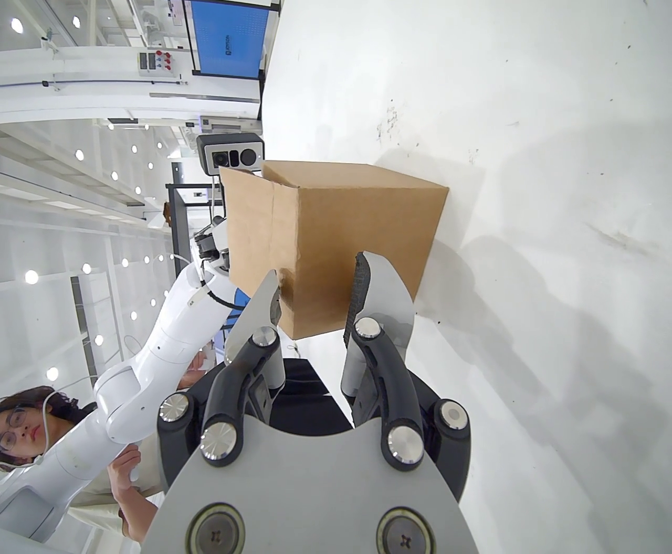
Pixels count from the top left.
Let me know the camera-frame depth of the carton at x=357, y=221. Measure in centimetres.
It's about 10.9 centimetres away.
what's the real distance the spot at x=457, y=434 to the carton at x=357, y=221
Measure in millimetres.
My estimate is 82 millimetres.
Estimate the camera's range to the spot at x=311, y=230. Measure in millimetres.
103 millimetres.
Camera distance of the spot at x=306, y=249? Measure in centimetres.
About 10.6 centimetres.
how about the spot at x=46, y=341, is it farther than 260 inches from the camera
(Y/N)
N.
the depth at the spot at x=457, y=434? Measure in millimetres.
It's roughly 63 millimetres from the lens.
